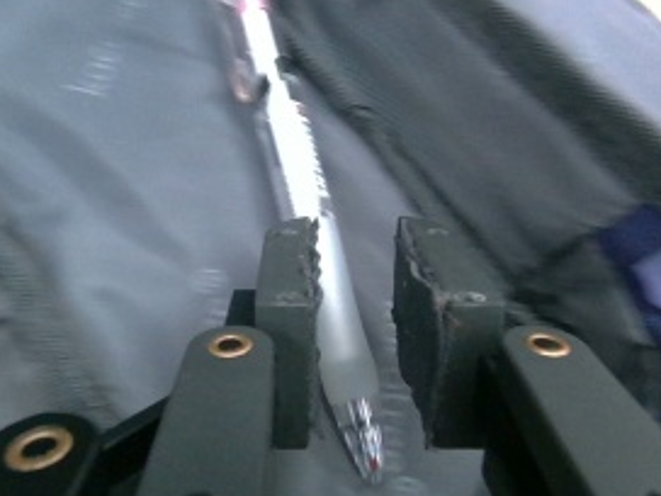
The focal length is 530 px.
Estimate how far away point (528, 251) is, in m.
0.13
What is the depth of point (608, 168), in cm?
10.4
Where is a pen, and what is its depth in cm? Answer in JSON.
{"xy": [261, 81], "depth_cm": 13.9}
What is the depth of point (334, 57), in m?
0.14
